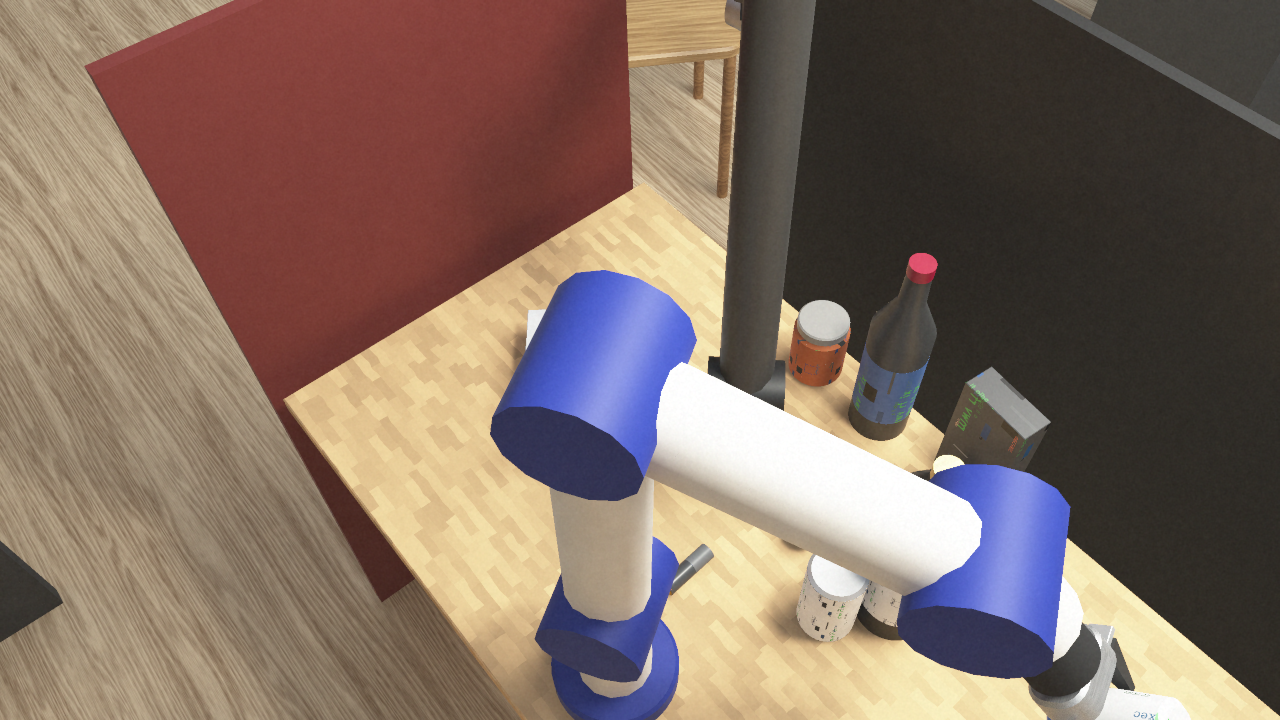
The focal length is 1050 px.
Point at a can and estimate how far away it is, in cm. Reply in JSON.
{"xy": [829, 600], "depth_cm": 109.4}
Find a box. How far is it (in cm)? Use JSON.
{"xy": [993, 425], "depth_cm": 117.4}
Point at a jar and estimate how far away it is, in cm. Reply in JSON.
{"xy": [819, 343], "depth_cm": 131.6}
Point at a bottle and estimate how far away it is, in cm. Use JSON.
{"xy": [895, 356], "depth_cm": 119.8}
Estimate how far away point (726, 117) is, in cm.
241.9
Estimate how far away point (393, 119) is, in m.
1.276
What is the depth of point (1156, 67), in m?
1.187
